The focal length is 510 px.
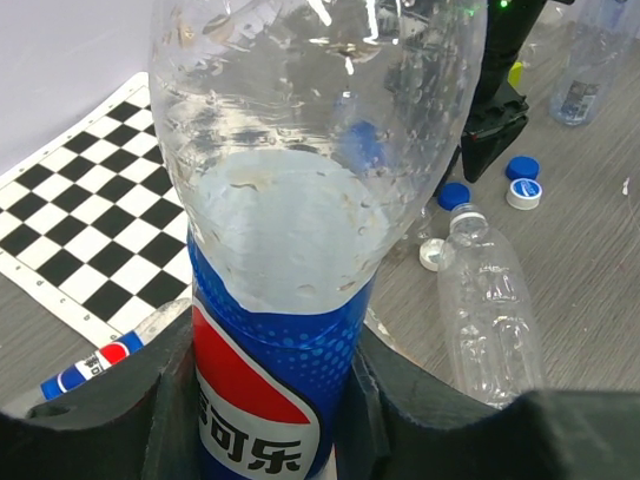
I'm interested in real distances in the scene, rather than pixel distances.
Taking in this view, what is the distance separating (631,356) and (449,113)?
1.347 ft

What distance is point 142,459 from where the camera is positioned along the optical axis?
6.9 centimetres

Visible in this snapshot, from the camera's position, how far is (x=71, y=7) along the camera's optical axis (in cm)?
59.1

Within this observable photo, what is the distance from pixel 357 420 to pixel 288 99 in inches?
2.14

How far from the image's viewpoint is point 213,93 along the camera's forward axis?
0.08 m

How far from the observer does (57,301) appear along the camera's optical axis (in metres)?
0.47

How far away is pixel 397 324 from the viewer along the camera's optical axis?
0.44m

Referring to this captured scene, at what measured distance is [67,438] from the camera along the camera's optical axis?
4.4cm

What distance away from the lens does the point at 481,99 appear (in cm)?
44.5

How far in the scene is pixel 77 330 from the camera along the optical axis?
0.44m

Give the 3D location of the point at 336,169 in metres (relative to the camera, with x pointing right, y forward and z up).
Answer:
(0.002, 0.076, 0.010)

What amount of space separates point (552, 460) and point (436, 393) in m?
0.05

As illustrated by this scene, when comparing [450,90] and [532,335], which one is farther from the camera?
[532,335]

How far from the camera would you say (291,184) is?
0.08m

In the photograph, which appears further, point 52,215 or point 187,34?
point 52,215

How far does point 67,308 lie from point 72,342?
0.04 meters

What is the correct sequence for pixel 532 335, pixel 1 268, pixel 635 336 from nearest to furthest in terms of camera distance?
1. pixel 532 335
2. pixel 635 336
3. pixel 1 268

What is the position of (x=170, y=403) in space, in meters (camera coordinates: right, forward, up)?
(-0.026, 0.085, -0.028)

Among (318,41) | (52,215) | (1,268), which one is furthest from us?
(52,215)

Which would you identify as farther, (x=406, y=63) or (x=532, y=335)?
(x=532, y=335)

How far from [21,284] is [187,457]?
0.46m

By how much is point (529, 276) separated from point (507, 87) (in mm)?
167

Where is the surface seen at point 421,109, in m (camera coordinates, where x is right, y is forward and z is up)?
(0.016, 0.081, 0.020)
